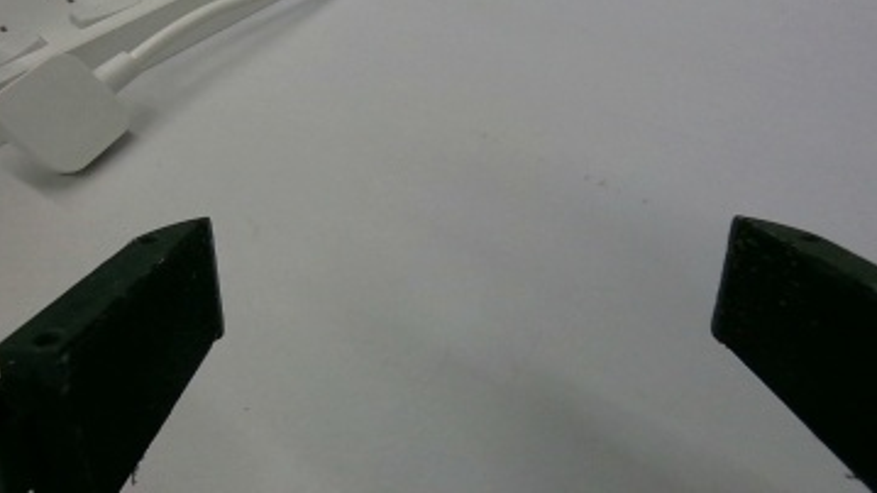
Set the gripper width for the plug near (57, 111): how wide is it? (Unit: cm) Looks like 3.7cm.
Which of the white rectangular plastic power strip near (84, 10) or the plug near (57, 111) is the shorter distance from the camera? Looks like the plug.
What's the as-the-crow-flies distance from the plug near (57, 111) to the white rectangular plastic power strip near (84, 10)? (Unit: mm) About 74mm apart.
